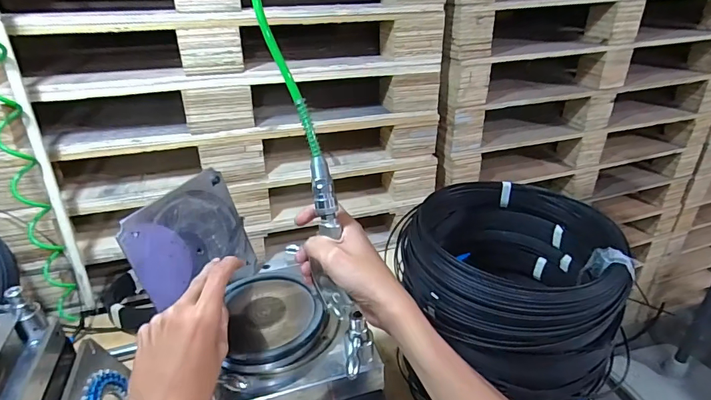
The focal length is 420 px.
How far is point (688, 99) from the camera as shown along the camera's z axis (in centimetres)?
131.2

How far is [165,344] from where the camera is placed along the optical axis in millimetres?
352

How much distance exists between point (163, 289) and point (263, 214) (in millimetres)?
534

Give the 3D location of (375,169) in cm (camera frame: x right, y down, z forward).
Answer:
(5.3, -8.1, 109.7)

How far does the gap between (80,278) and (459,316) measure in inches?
31.15

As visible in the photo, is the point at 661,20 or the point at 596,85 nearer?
the point at 596,85

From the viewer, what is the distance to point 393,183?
1121 millimetres

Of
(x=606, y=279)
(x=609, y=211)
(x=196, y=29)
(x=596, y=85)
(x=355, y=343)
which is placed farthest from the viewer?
(x=609, y=211)

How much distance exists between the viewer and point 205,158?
92.5 centimetres

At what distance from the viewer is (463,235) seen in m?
0.777

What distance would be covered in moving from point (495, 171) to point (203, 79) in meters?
0.887

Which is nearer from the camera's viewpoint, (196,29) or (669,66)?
(196,29)

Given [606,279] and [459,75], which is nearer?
[606,279]

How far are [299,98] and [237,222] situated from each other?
0.264 m

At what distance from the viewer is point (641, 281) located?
65.96 inches

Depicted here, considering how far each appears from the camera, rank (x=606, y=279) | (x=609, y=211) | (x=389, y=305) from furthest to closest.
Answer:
(x=609, y=211) > (x=606, y=279) > (x=389, y=305)

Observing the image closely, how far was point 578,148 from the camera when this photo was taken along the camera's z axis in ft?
4.118

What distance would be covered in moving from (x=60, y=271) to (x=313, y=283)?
78.6 cm

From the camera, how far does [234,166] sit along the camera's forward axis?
0.949m

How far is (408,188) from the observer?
1122mm

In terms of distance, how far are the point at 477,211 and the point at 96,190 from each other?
81.1cm

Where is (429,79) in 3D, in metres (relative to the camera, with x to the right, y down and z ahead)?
(0.179, -0.291, 1.007)

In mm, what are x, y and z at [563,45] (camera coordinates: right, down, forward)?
(592, -442, 1194)
